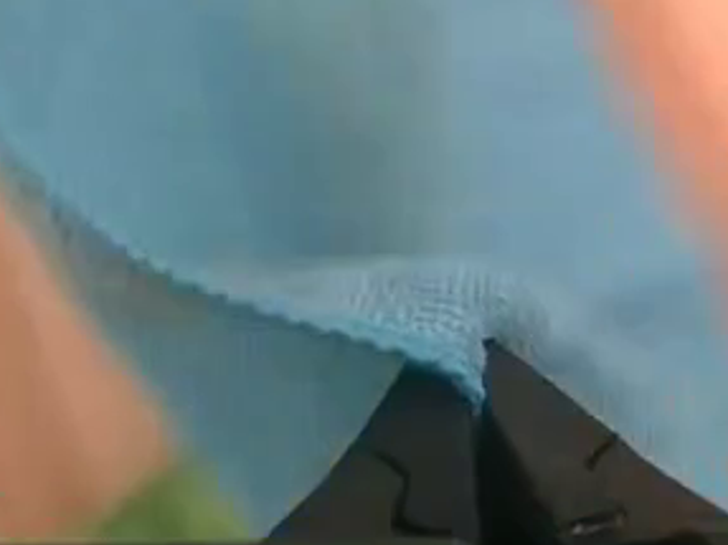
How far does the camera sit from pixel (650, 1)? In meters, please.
0.263 meters
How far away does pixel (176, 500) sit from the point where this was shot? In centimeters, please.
20.5 centimeters
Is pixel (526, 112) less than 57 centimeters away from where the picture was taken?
yes
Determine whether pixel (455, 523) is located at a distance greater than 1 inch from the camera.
yes
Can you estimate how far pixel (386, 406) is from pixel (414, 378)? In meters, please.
0.008 meters
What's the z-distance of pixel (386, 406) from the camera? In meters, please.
0.083 meters
